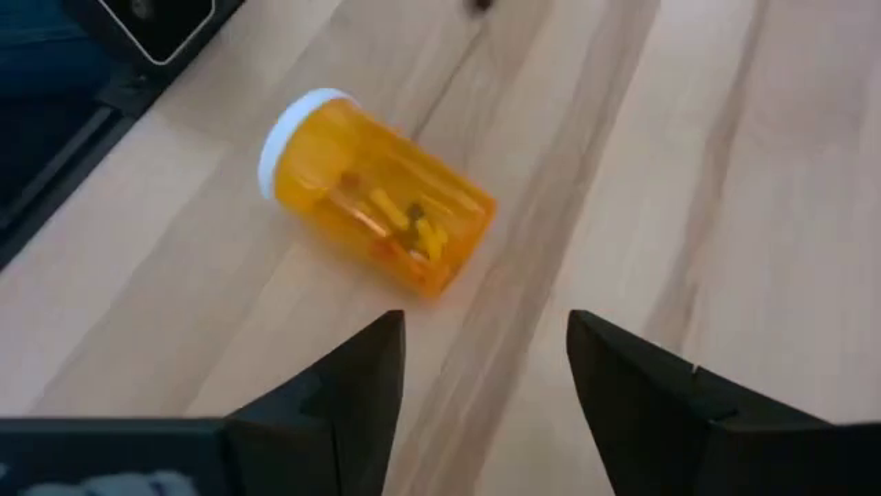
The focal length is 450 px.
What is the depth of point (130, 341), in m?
0.15
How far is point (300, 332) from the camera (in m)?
0.15
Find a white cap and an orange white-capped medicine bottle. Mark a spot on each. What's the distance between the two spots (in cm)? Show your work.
White cap: pixel (310, 102), depth ≈ 13.8 cm
Orange white-capped medicine bottle: pixel (344, 172), depth ≈ 14.2 cm
Offset across the image ≈ 2.3 cm
Depth offset = 14.2 - 13.8 = 0.4 cm
Total distance = √(offset across the image² + depth offset²) = √(2.3² + 0.4²) = 2.3 cm
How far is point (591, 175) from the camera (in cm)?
17.5
